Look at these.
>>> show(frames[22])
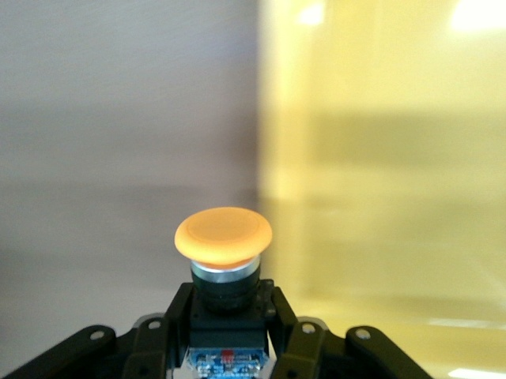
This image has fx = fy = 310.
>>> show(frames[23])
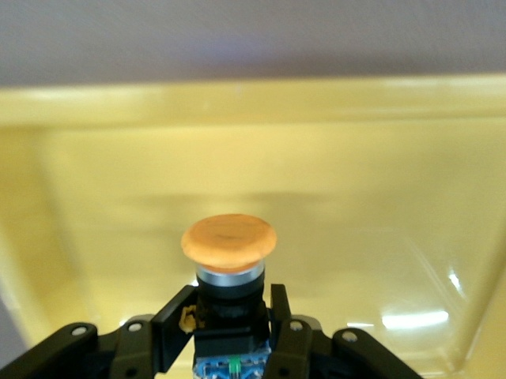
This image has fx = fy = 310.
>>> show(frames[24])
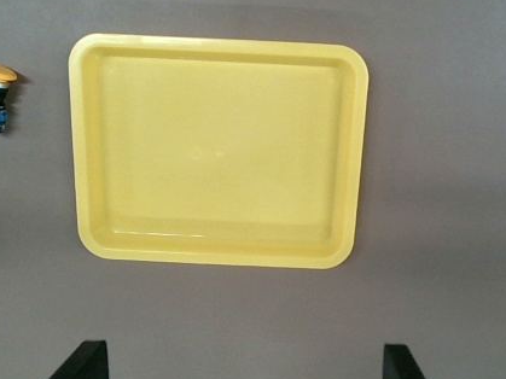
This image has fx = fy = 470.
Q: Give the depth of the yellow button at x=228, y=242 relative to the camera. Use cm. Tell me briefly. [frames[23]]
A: Roughly 12.4 cm.
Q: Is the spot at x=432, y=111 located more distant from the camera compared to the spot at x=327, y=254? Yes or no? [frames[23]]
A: no
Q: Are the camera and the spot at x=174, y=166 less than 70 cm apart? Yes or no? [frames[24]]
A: yes
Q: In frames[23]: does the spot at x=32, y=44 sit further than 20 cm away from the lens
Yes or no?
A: no
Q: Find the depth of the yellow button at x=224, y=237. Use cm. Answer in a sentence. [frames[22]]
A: I'd estimate 11.6 cm.
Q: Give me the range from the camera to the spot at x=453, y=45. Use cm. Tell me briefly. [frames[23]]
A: 14.5 cm from the camera.
